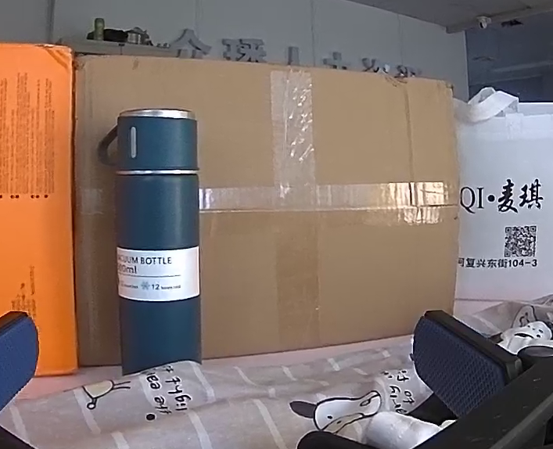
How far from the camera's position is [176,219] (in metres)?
0.432

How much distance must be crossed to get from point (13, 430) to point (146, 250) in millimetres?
166

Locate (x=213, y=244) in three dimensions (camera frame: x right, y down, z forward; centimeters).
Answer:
(-5.7, 1.8, 52.4)

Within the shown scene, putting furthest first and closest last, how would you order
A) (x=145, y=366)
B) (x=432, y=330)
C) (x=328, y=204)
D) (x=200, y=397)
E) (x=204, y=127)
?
1. (x=328, y=204)
2. (x=204, y=127)
3. (x=145, y=366)
4. (x=200, y=397)
5. (x=432, y=330)

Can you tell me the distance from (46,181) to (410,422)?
0.341 meters

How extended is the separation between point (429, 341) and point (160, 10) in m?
4.380

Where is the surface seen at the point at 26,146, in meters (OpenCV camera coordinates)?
(-0.203, -0.062, 0.443)

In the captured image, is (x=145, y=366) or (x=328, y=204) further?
(x=328, y=204)

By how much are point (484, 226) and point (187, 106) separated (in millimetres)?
424

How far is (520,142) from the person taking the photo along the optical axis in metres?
0.681

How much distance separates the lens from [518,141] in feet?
2.235

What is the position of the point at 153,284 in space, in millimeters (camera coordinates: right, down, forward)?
(-91, 45, 429)

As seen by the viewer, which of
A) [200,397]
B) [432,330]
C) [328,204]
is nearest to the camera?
[432,330]

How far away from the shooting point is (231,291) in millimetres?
535

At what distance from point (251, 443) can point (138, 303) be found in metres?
0.161

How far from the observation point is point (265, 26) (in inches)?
181.80

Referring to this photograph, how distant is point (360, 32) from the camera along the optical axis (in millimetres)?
5164

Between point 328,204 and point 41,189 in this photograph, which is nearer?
point 41,189

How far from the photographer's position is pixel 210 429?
1.022 feet

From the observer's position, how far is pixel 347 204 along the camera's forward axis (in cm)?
57.8

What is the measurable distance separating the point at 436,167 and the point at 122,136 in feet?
1.139

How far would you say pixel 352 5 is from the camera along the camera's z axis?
5126 mm

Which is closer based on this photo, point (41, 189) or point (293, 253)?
point (41, 189)
